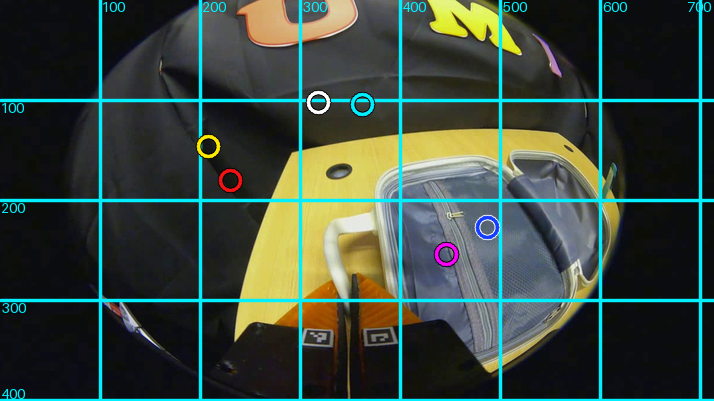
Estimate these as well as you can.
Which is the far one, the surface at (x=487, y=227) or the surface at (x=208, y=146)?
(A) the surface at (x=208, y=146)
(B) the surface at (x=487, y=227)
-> A
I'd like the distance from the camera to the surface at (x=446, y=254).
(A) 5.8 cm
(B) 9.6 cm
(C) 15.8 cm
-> C
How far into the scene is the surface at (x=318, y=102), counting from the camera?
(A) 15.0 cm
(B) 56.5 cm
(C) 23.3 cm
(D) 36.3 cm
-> D
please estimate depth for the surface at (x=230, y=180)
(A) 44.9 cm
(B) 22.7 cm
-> A
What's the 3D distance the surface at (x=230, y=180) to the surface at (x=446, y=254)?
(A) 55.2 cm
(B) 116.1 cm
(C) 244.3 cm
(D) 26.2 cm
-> A
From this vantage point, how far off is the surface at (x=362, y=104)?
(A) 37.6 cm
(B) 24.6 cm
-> A
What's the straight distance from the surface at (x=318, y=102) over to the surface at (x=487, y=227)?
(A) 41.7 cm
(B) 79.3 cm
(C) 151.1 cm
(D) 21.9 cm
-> A
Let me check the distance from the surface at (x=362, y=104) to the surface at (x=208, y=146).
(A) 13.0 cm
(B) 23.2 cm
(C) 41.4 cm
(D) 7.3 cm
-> C
